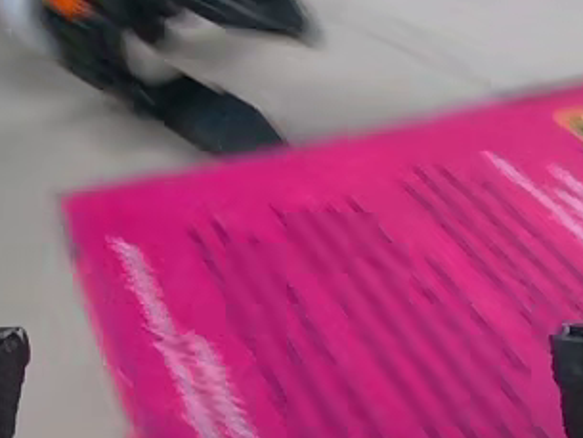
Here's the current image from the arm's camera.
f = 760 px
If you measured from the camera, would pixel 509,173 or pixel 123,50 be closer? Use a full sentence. For pixel 509,173 versus pixel 123,50, closer to the camera is pixel 509,173.
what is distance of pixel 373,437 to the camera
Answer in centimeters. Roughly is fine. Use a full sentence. Pixel 373,437 lies at roughly 16 centimeters from the camera.
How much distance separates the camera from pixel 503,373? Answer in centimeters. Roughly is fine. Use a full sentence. Pixel 503,373 sits 18 centimeters from the camera.
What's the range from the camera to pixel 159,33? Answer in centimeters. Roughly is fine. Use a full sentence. Seen from the camera, pixel 159,33 lies at a depth of 32 centimeters.
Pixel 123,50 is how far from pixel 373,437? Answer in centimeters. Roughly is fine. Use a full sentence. Pixel 373,437 and pixel 123,50 are 21 centimeters apart.
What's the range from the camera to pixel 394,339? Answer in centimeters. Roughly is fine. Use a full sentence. From the lens, pixel 394,339 is about 18 centimeters away.
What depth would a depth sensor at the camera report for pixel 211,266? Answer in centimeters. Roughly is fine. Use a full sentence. The distance between the lens and pixel 211,266 is 20 centimeters.
